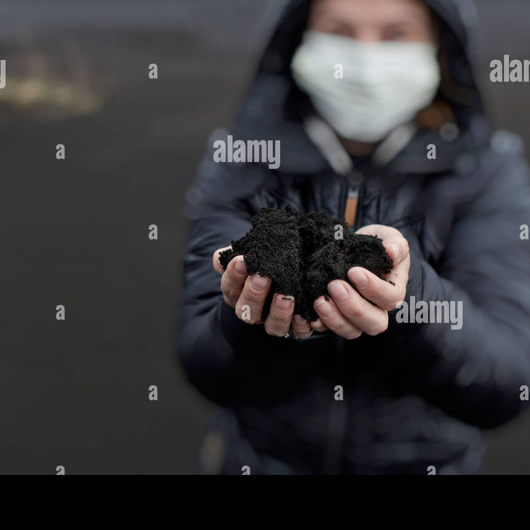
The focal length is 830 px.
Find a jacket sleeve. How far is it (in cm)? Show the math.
Position in the image: (485, 302)
Edge pixels: (459, 418), (517, 138)
Span in the image = √((517 − 459)² + (418 − 138)²) = 286 px
Real span ≈ 31.7 cm
Distance = focal length × real span / span in the image = 830 × 31.7 / 286 = 92.0 cm
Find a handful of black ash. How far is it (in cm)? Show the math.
Position in the image: (305, 255)
Edge pixels: (222, 252), (391, 260)
Span in the image = √((391 − 222)² + (260 − 252)²) = 169 px
Real span ≈ 16.6 cm
Distance = focal length × real span / span in the image = 830 × 16.6 / 169 = 81.5 cm
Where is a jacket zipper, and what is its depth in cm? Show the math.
Position in the image: (342, 406)
Edge pixels: (333, 473), (354, 171)
Span in the image = √((354 − 333)² + (473 − 171)²) = 303 px
Real span ≈ 34.3 cm
Distance = focal length × real span / span in the image = 830 × 34.3 / 303 = 94.0 cm
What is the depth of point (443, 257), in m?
0.95
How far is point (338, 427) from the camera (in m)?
0.93
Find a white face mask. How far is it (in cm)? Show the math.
Position in the image: (365, 82)
Edge pixels: (292, 72), (436, 90)
Span in the image = √((436 − 292)² + (90 − 72)²) = 145 px
Real span ≈ 17.3 cm
Distance = focal length × real span / span in the image = 830 × 17.3 / 145 = 99.0 cm
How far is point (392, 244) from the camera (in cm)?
80.7
